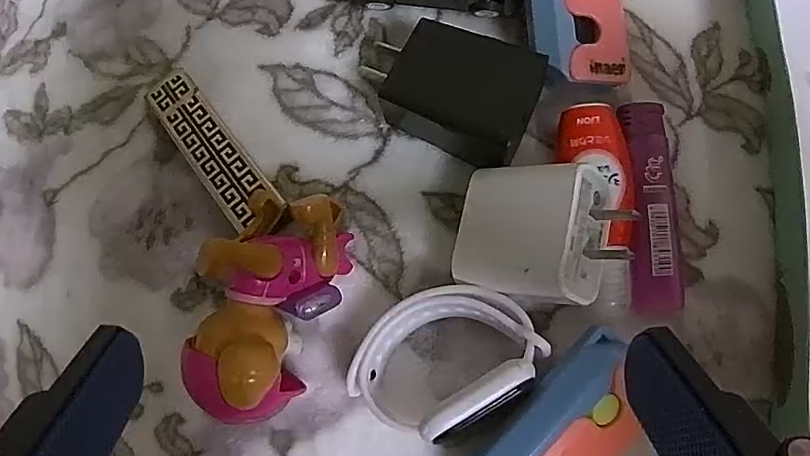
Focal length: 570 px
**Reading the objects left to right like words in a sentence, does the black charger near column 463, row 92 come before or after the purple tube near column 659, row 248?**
before

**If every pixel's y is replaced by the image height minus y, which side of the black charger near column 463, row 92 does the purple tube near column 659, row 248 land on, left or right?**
right

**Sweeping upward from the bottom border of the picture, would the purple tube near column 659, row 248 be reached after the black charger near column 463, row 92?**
no

